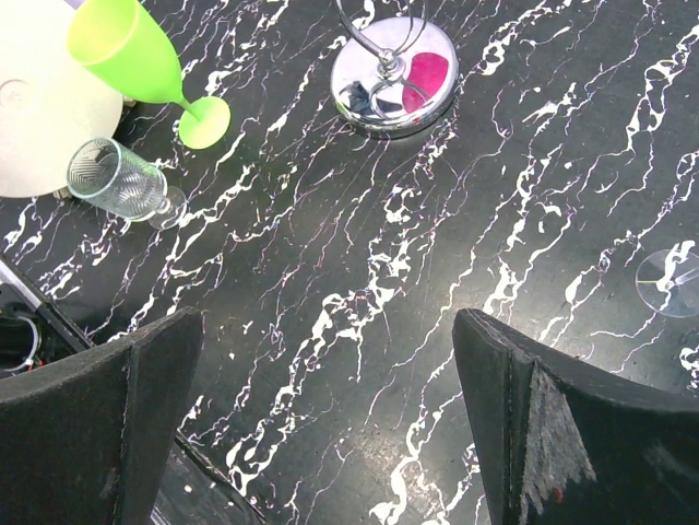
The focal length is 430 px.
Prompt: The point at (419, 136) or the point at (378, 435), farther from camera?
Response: point at (419, 136)

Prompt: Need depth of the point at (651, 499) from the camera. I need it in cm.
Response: 6.1

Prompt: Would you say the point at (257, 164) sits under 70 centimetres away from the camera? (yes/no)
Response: yes

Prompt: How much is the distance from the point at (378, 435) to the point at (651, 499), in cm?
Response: 35.8

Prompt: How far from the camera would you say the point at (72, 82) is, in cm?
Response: 49.0

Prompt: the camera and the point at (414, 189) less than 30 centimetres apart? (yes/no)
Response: no

